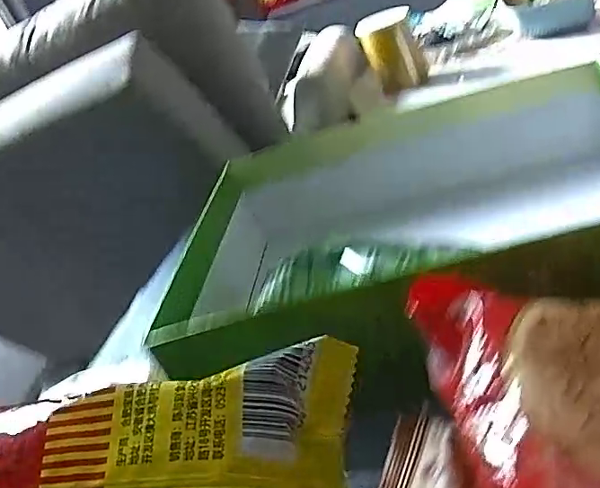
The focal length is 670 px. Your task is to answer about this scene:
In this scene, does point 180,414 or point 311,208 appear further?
point 311,208

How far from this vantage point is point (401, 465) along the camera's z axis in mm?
236

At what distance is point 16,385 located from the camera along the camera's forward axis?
137.4cm

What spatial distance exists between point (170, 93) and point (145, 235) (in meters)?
0.20

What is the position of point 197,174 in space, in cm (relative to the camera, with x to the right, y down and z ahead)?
(-10.2, -7.2, 67.4)

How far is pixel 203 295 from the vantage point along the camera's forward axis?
37.2 centimetres

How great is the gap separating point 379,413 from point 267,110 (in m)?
0.54

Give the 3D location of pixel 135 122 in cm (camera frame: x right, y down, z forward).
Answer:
(-14.9, -11.6, 60.4)

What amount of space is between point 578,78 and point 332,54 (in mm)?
664

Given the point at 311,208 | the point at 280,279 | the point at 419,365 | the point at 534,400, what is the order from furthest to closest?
the point at 311,208 → the point at 280,279 → the point at 419,365 → the point at 534,400

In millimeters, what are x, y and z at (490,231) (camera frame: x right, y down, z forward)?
(116, -11, 397)

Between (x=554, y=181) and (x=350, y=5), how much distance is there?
209.6cm

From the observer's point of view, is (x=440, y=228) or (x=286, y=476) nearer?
(x=286, y=476)

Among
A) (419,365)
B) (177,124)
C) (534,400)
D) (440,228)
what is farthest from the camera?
(177,124)

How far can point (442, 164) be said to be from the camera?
449mm

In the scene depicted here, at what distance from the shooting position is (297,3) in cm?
239.9

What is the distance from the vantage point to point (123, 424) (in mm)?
125

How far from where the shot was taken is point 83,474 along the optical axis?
0.402 ft

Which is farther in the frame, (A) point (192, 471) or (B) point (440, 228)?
(B) point (440, 228)

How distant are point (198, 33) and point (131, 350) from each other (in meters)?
0.38

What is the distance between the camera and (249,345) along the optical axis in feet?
0.96

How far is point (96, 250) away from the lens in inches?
30.49

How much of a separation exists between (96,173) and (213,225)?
294mm
